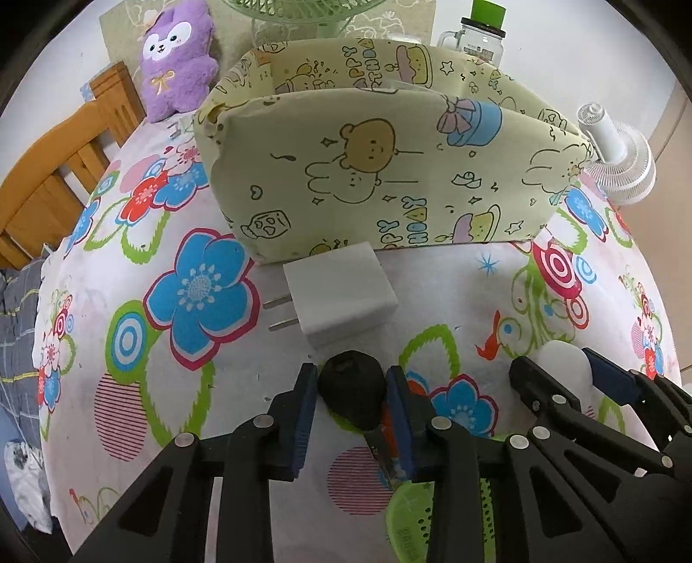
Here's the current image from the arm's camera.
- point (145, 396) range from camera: 11.7 centimetres
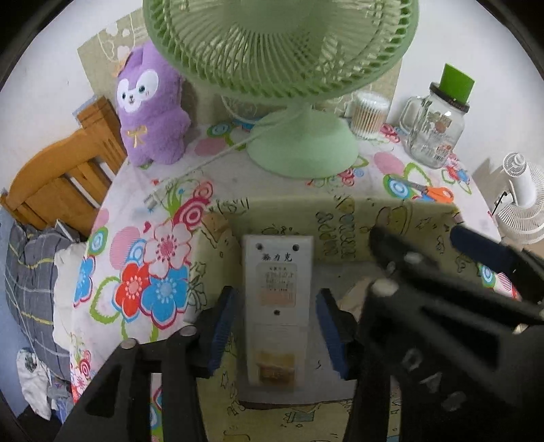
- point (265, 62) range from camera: 11.2 centimetres
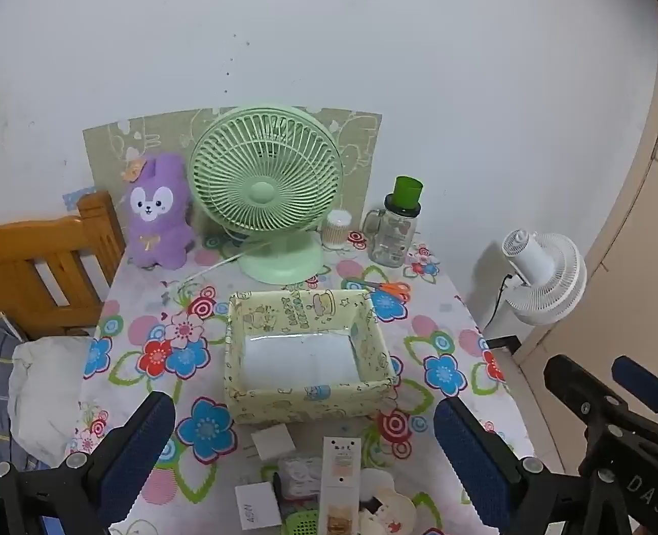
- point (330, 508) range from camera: 26.1 centimetres
